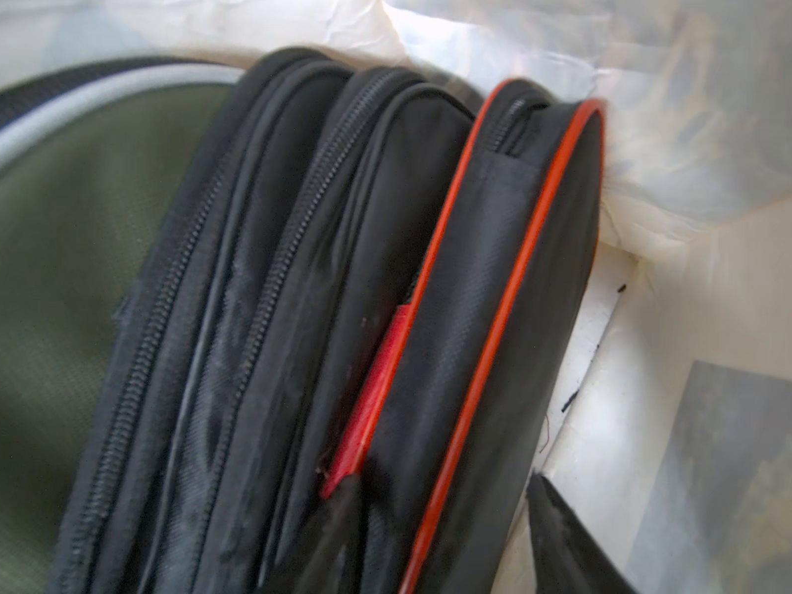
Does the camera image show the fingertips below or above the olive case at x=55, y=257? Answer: Below.
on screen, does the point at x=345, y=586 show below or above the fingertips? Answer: Below.
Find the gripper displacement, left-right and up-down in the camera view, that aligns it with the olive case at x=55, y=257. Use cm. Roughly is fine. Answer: Left 10 centimeters; up 6 centimeters.
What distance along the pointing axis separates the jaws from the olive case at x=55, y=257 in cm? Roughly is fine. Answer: Around 2 centimeters.
